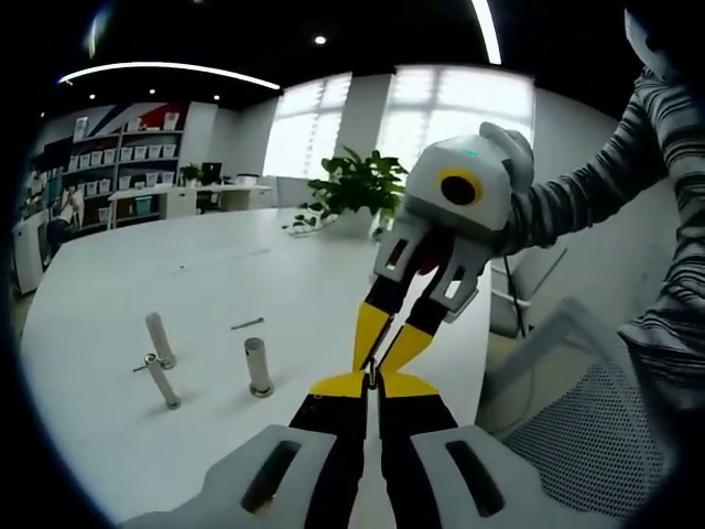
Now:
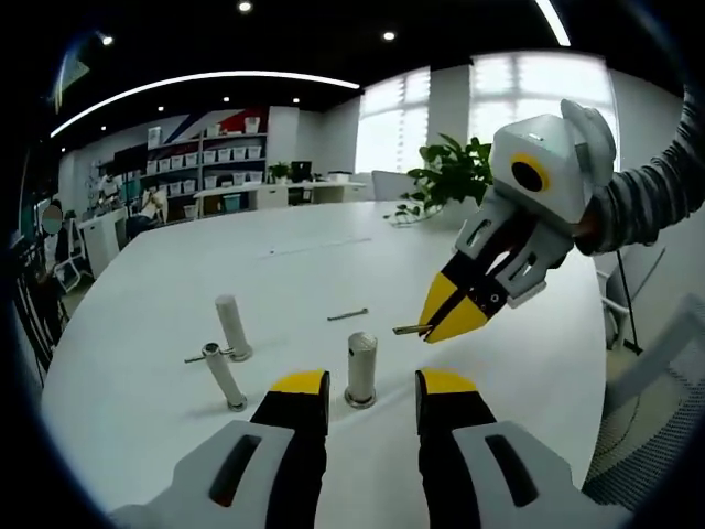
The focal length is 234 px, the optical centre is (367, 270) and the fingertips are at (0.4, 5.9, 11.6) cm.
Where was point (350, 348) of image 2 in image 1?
[246, 350]
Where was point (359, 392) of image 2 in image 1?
[260, 384]
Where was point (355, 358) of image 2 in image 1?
[251, 357]
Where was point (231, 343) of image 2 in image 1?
[160, 353]
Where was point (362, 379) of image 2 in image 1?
[260, 373]
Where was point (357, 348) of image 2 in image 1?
[250, 350]
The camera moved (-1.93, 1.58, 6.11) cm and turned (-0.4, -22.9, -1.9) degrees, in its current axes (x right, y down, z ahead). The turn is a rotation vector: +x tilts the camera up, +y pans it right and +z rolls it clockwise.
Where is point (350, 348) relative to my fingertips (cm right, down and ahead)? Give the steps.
Match in image 1: (246, 350)
Lens distortion: too large to triangulate
Depth by eye: about 14.4 cm
Right of the camera: about -1.1 cm
Down from the camera: about 5.0 cm
From the fingertips = (right, down, depth) - fingertips = (-1.1, 5.0, 14.4) - (0.4, 5.9, 11.6) = (-1.5, -0.9, 2.8) cm
If I closed now, would that point be between the fingertips? no
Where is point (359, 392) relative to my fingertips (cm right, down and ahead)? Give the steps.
Match in image 1: (260, 384)
Lens distortion: too large to triangulate
Depth by eye: about 16.0 cm
Right of the camera: about -0.6 cm
Down from the camera: about 9.3 cm
From the fingertips = (right, down, depth) - fingertips = (-0.6, 9.3, 16.0) - (0.4, 5.9, 11.6) = (-1.0, 3.4, 4.4) cm
If I closed now, would that point be between the fingertips? no
